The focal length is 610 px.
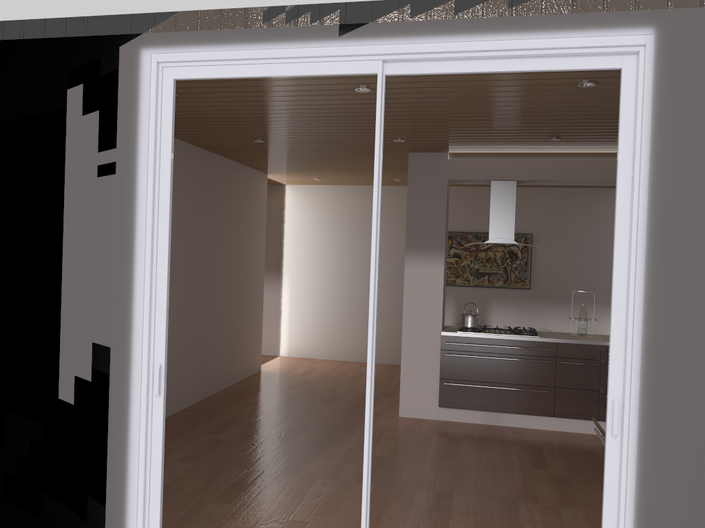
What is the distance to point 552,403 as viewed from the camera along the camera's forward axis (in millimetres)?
5848

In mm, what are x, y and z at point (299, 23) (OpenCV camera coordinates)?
(-249, -1127, 2851)

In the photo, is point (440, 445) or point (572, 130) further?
point (440, 445)

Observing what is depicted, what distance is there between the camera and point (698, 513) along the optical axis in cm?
250

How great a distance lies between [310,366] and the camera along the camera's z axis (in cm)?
881

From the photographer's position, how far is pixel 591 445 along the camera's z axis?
5.48m

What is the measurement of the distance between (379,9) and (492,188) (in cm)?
359

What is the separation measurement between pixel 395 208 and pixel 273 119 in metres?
4.50

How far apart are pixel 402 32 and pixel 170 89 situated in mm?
1174

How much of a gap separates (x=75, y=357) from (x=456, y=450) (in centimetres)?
330

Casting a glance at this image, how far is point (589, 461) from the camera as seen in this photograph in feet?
16.5

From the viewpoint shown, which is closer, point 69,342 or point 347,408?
point 69,342

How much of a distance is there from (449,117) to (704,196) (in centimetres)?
236

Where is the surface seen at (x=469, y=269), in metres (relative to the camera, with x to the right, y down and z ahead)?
(1.72, 0.08, 8.95)

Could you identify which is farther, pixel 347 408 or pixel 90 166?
pixel 347 408

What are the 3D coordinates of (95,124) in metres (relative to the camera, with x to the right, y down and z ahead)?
(-1.30, -0.70, 3.08)

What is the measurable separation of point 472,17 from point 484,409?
4222mm

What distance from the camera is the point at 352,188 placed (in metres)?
9.34

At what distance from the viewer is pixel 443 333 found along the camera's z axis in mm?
6067

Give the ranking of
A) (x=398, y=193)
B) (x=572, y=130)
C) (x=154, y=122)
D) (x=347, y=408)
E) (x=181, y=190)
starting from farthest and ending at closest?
1. (x=398, y=193)
2. (x=347, y=408)
3. (x=181, y=190)
4. (x=572, y=130)
5. (x=154, y=122)

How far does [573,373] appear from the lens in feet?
19.1

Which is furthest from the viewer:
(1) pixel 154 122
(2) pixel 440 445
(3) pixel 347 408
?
(3) pixel 347 408

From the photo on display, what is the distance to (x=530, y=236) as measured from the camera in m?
8.77
